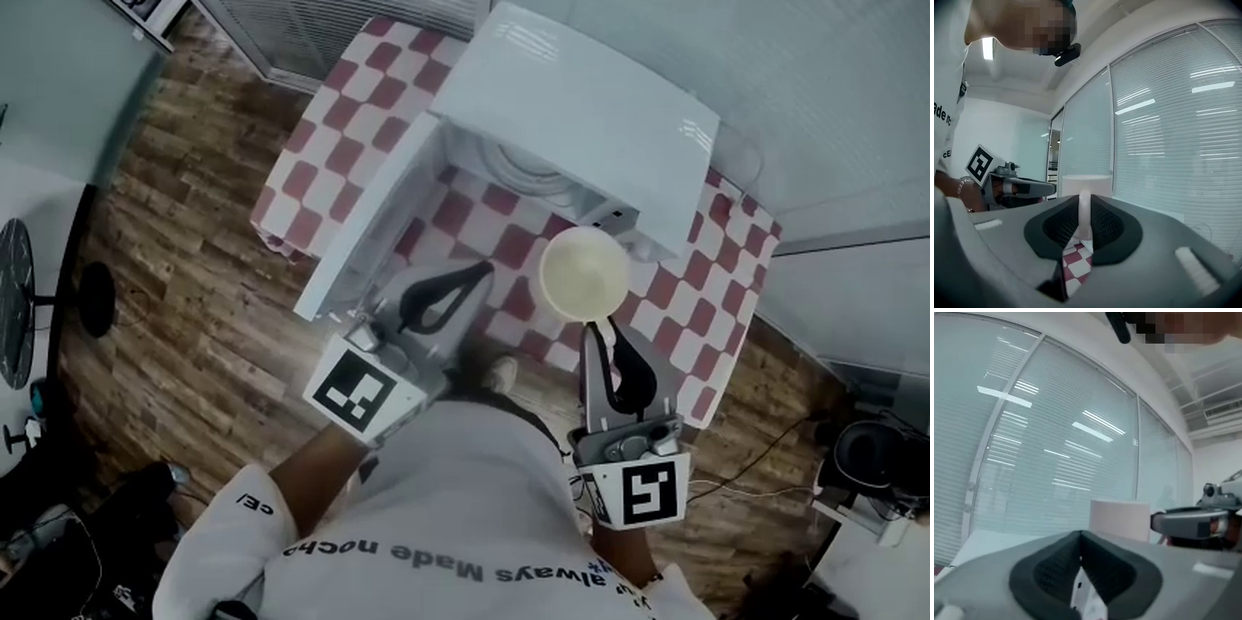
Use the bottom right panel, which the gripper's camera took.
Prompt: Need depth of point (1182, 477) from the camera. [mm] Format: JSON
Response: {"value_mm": 1916}

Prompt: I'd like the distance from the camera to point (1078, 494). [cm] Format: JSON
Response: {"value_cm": 75.2}

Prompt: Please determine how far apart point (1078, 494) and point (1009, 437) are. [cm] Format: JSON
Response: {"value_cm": 50.5}

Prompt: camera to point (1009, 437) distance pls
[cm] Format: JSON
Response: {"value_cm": 55.2}

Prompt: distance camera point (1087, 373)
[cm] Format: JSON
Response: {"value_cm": 96.7}

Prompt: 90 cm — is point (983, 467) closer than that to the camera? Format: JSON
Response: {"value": true}

